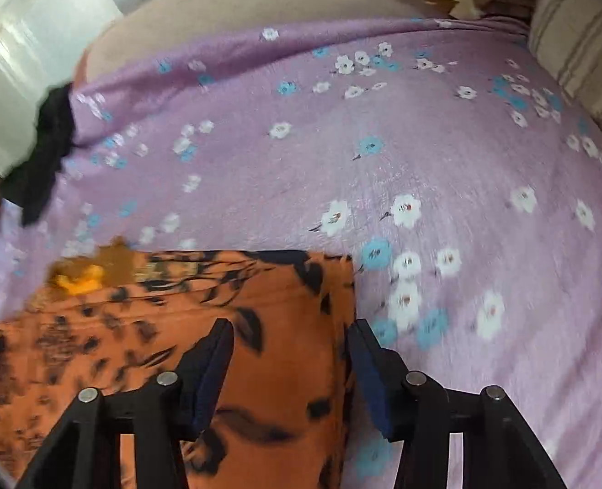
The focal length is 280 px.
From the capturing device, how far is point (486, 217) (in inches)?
6.34

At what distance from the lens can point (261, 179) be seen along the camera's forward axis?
233 mm

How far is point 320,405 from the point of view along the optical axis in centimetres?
12.2

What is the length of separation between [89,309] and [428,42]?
47.5cm

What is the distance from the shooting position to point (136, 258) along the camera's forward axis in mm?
215

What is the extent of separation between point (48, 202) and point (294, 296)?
0.488m

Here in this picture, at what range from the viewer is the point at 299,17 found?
11.82 inches

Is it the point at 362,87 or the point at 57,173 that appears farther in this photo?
the point at 57,173

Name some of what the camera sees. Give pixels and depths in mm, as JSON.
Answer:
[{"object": "purple sheet", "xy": [420, 146], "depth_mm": 204}]

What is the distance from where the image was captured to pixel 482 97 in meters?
0.209

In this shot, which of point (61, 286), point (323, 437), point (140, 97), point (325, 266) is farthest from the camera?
point (140, 97)

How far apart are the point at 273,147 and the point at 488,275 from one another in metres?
0.203

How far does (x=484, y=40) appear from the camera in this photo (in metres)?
0.246

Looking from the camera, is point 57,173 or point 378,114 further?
point 57,173

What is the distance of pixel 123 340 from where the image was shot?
0.174 m

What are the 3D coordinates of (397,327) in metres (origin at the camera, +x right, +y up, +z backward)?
(0.055, -0.047, -0.150)

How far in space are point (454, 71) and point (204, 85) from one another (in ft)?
1.088

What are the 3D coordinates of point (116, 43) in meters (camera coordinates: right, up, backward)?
(-0.329, 0.368, -0.335)
